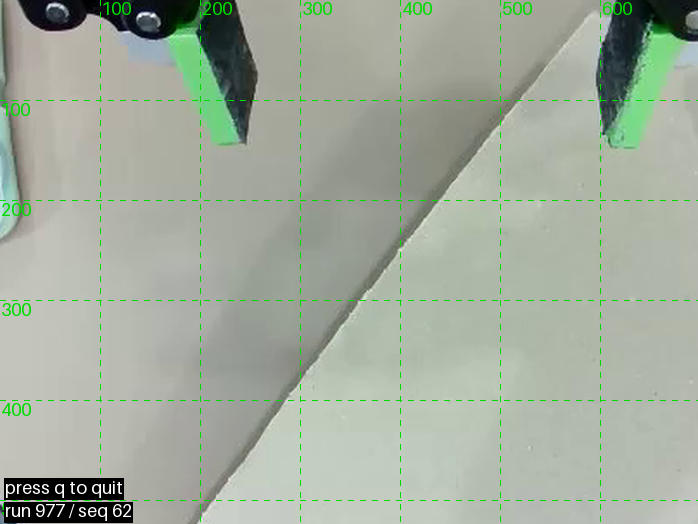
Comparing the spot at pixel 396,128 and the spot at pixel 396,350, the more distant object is the spot at pixel 396,128.
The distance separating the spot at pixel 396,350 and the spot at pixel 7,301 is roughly 23.5 centimeters.
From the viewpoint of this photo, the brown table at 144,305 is 28.5 centimeters away.
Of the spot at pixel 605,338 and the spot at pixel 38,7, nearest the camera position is the spot at pixel 38,7.
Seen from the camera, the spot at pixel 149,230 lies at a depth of 28.4 centimeters.
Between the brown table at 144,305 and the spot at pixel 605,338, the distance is 21.0 centimeters.
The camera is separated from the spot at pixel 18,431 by 31.5 centimeters.
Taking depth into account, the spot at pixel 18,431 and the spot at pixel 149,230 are 14.9 centimeters apart.
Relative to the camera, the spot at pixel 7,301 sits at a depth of 31.3 centimeters.
